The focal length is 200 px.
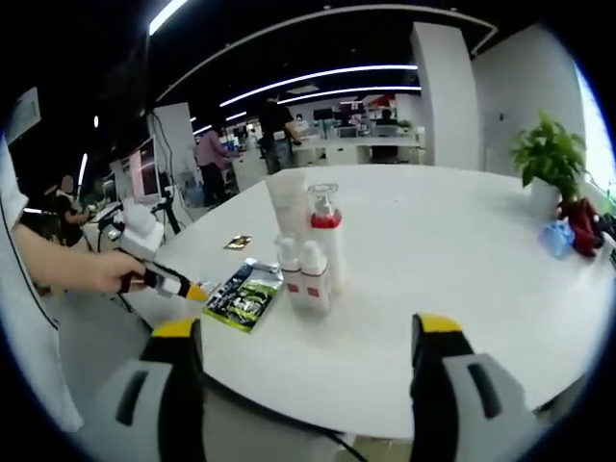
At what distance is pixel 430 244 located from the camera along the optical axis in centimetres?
36.4

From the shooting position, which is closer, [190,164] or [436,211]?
[436,211]

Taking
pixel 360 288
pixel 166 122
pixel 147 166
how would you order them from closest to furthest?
pixel 360 288
pixel 147 166
pixel 166 122

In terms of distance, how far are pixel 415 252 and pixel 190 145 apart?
16.656ft

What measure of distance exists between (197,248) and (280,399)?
0.464 m

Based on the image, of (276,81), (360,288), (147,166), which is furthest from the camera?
(276,81)

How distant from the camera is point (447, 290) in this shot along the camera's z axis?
0.254m

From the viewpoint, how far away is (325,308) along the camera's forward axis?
26.1 centimetres

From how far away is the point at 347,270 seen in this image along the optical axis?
13.71 inches

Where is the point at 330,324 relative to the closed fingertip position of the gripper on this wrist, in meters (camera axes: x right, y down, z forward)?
(0.022, 0.074, 0.126)

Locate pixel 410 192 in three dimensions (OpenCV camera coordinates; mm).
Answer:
(361, -129, 627)

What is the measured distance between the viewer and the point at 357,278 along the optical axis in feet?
1.072

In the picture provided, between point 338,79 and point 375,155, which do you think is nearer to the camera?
point 375,155

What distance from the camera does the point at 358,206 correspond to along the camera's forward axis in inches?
23.09

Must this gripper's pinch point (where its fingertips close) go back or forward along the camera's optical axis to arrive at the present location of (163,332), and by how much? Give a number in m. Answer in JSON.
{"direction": "back", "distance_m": 0.052}

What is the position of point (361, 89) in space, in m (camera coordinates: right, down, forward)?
(1.444, -3.712, 4.217)

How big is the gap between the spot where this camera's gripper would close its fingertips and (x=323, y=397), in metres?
0.131

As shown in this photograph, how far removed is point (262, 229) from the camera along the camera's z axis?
0.549 meters

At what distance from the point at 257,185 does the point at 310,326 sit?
90.5 centimetres

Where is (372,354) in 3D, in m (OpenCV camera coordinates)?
(0.079, 0.150, 0.201)

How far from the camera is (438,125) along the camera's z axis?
73.97 inches

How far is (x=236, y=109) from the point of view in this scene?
4623 millimetres

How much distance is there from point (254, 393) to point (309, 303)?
143mm

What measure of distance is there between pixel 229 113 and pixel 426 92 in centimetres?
495.8

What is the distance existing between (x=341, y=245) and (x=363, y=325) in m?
0.115

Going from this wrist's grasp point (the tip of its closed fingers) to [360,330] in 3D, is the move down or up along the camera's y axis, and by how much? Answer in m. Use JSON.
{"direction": "down", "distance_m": 0.077}

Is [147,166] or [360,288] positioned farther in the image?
[147,166]
